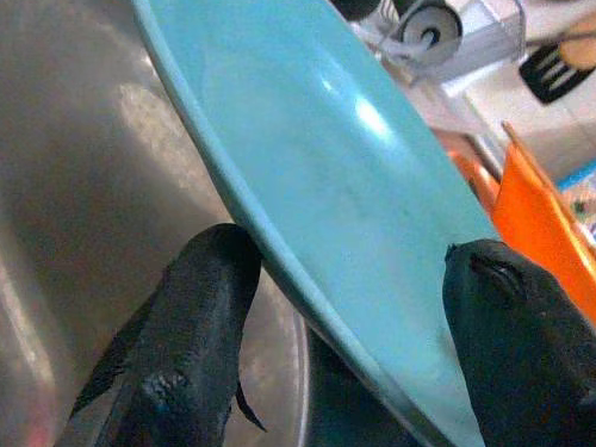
Input: how far between the teal plate at (327, 190) and the point at (533, 361)
I need it in cm. Tell me briefly.
Output: Approximately 12.0 cm.
Input: Depth-wise, how much farther is the teal plate at (327, 190) than the point at (159, 405)? I need it in cm. Tell me briefly.
Output: Around 12.2 cm, I think.
Input: Give me the range from the camera to the point at (533, 361). I need it in cm. Tell me briefly.
Output: About 6.9 cm.
Input: Judging by depth only, is the point at (317, 397) nearer to the viewer than the point at (392, 260)?
Output: yes
Input: Can you tell if the point at (385, 171) is closer to the camera than the point at (336, 194)?
Output: no
